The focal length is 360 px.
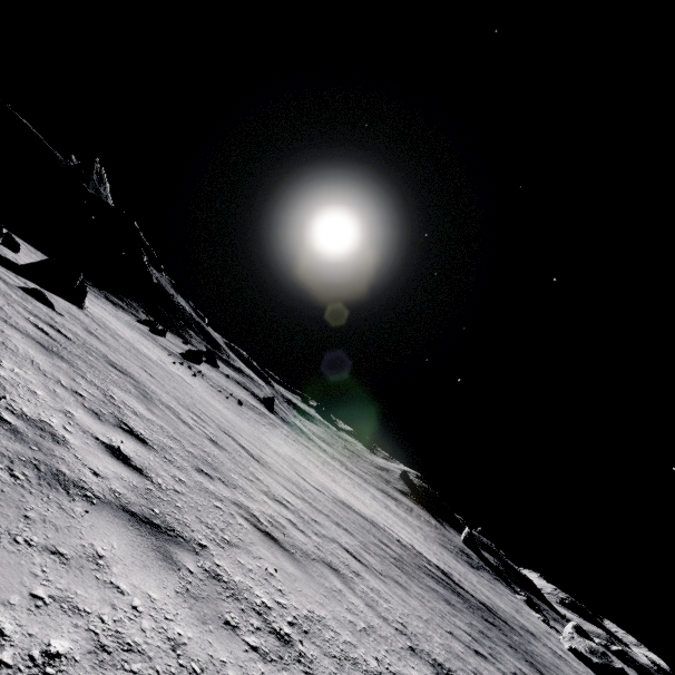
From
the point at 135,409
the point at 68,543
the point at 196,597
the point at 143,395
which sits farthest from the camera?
the point at 143,395

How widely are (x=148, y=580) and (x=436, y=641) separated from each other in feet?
21.5

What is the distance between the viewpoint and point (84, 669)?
1.48 m

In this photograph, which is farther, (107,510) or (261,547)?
(261,547)

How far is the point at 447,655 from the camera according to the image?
6.19m

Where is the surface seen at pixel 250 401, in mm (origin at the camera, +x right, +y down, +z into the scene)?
(-8583, 6331, 34782)

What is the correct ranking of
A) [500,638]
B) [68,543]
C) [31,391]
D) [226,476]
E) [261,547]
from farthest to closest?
[500,638] > [226,476] > [261,547] > [31,391] > [68,543]

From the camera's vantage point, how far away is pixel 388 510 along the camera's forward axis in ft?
102

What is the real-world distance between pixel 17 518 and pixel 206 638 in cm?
131

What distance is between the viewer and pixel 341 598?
4.88 m

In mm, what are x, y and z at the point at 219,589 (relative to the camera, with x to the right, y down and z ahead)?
(-935, 2005, 2822)

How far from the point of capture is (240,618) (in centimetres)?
266

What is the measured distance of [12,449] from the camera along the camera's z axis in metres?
2.49

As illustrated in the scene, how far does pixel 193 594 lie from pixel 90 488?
114 cm

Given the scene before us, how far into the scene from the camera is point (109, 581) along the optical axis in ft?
6.67

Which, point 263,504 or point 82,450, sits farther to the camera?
point 263,504

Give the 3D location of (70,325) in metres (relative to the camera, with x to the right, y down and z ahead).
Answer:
(-6.65, -0.27, 8.85)

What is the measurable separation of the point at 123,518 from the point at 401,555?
47.3 ft

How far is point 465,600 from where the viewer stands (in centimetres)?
1508

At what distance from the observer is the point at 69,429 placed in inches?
136

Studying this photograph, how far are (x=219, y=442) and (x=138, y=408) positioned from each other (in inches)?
125

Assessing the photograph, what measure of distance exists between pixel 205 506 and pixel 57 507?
2.22 meters

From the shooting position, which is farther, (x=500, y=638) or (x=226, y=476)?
(x=500, y=638)
